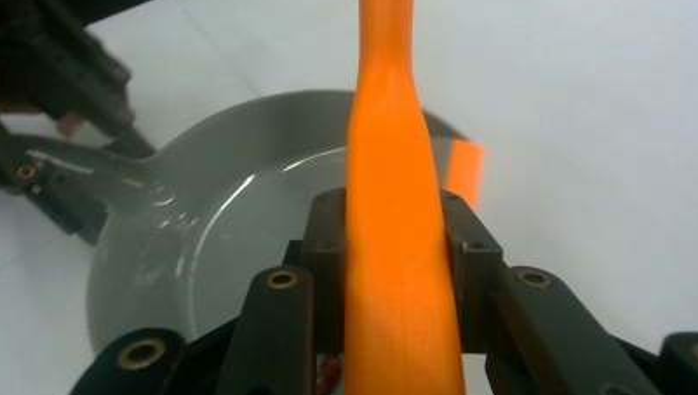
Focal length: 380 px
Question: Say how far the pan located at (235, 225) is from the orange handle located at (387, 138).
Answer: The distance separating the pan located at (235, 225) and the orange handle located at (387, 138) is roughly 126 mm.

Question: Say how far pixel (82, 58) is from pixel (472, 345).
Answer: The distance separating pixel (82, 58) and pixel (472, 345) is roughly 206 mm.

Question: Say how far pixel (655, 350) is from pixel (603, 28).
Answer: The distance separating pixel (655, 350) and pixel (603, 28) is roughly 214 mm.

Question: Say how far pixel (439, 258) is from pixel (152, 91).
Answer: The distance separating pixel (439, 258) and pixel (152, 91) is roughly 278 mm.

